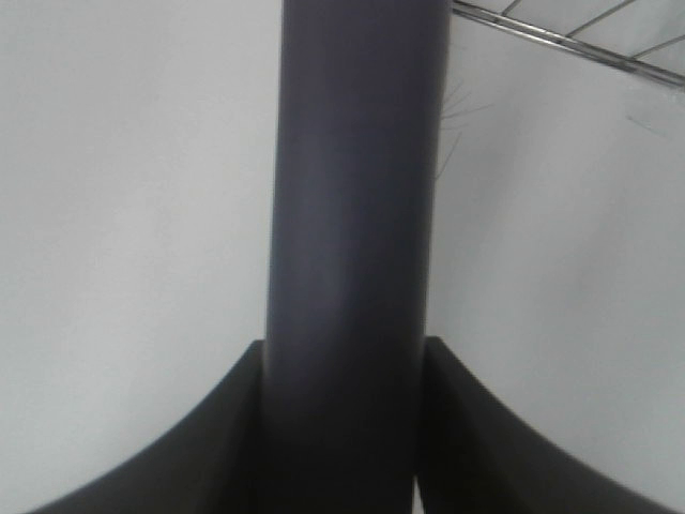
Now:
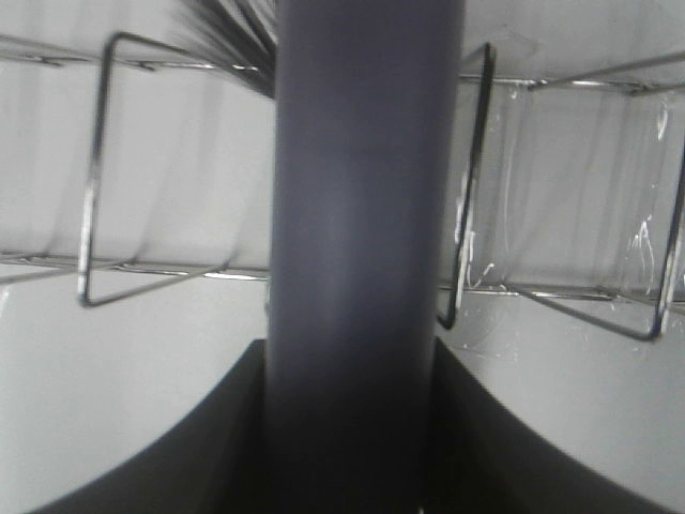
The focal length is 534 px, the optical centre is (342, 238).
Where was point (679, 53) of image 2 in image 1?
out of view
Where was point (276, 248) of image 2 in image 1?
moved
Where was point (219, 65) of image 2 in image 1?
out of view
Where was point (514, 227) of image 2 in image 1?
out of view
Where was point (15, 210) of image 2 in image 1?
out of view
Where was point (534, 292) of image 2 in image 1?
out of view
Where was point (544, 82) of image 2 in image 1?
out of view
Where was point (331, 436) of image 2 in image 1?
moved
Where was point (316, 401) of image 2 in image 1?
moved
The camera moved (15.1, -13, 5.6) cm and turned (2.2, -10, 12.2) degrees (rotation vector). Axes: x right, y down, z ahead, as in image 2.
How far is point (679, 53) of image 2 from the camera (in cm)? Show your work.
Same point in image 1: out of view, so can't triangulate
Depth ≈ 19.4 cm
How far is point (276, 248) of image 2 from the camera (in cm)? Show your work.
Same point in image 1: it moved, so can't triangulate
Depth ≈ 9.3 cm
